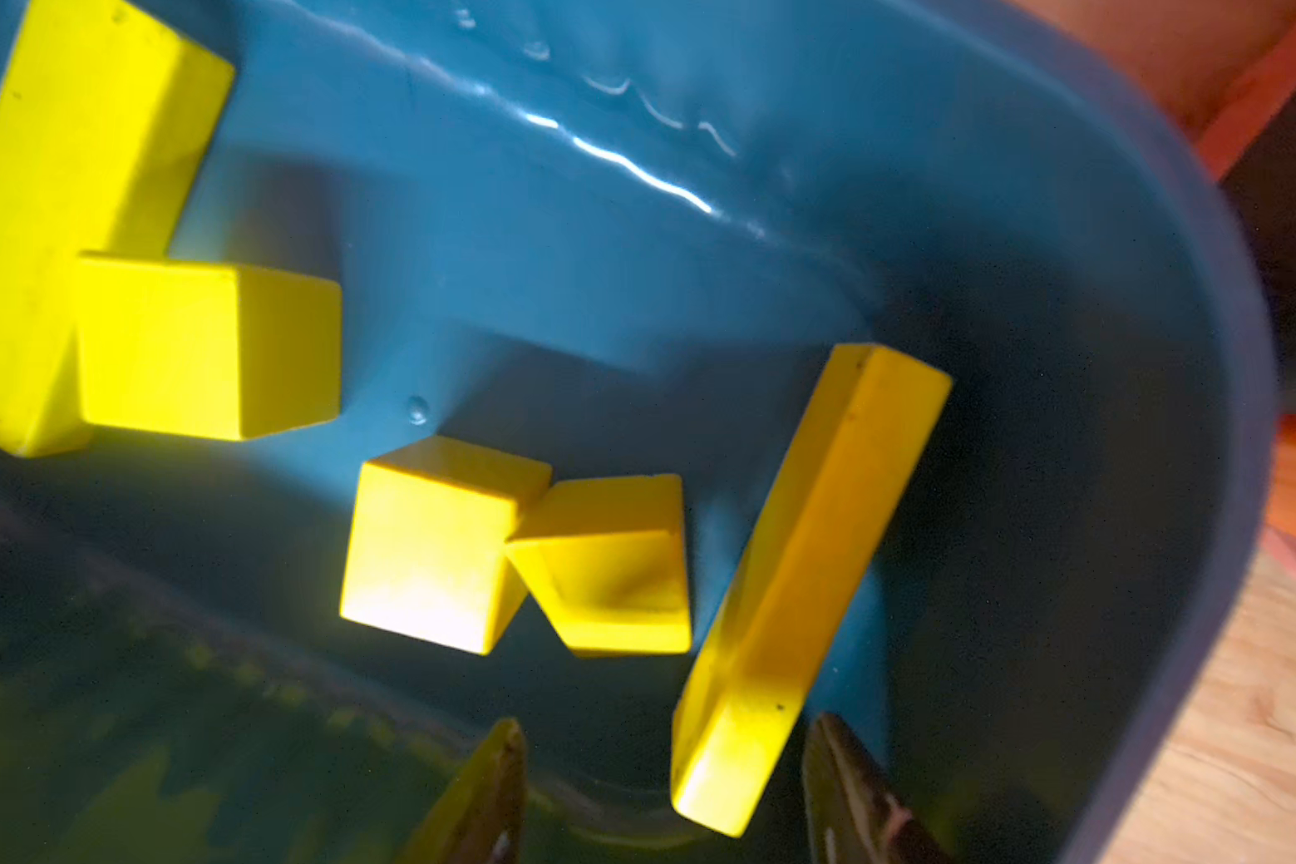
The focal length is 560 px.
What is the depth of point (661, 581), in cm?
10.0
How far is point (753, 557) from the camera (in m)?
0.113
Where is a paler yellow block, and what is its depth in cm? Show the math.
Location: (879, 397)
Opposite edges: (688, 816), (899, 353)
Size in pixels = √((899 − 688)² + (816 − 353)²) = 509 px
Real size ≈ 8.8 cm
Depth = focal length × real size / size in pixels = 560 × 8.8 / 509 = 9.7 cm
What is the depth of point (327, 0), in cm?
12.0
